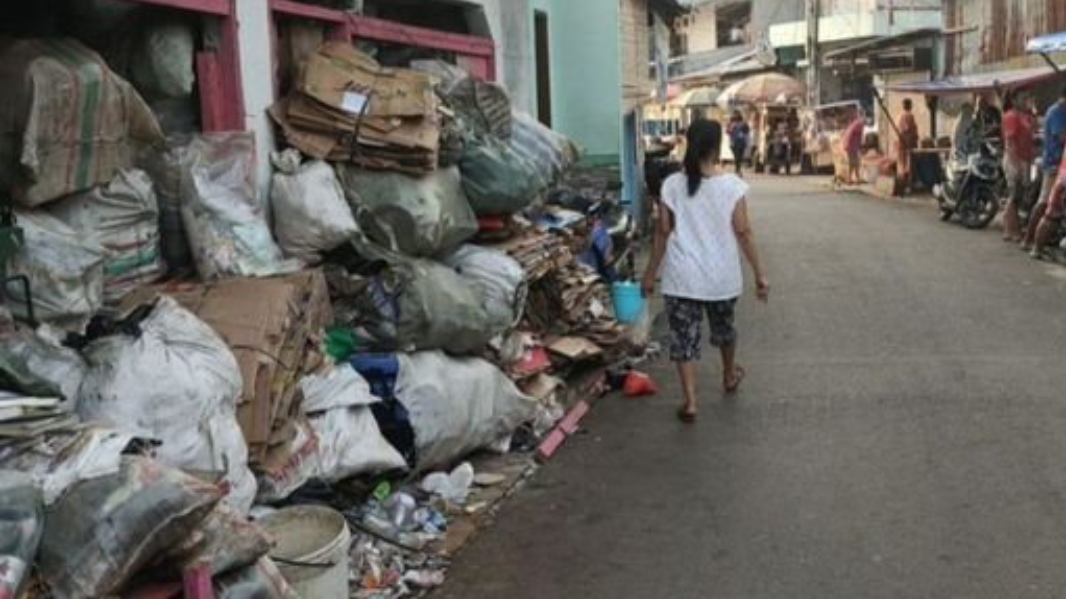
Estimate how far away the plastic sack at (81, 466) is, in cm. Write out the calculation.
Edges: (41, 484), (133, 437)
True size ≈ 27.0 cm
Size in pixels = √((133 − 41)² + (484 − 437)²) = 103 px
Focal length ≈ 1180 px
Distance = focal length × true size / size in pixels = 1180 × 27.0 / 103 = 309.3 cm
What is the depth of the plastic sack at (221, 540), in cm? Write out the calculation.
Edges: (154, 566), (273, 541)
True size ≈ 33.5 cm
Size in pixels = √((273 − 154)² + (566 − 541)²) = 122 px
Distance = focal length × true size / size in pixels = 1180 × 33.5 / 122 = 324.0 cm
